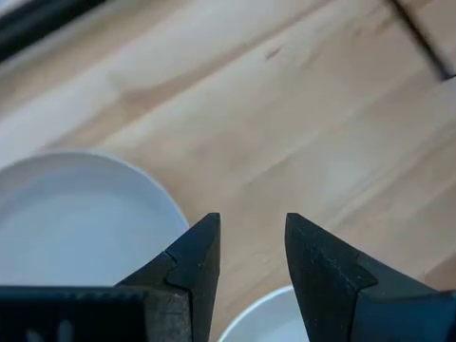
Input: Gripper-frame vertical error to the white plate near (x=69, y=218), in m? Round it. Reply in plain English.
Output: Move 0.06 m down.
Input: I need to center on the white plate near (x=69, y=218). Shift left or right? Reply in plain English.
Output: My answer: left.
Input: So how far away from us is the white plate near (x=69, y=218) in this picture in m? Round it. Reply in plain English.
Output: Depth: 0.23 m.
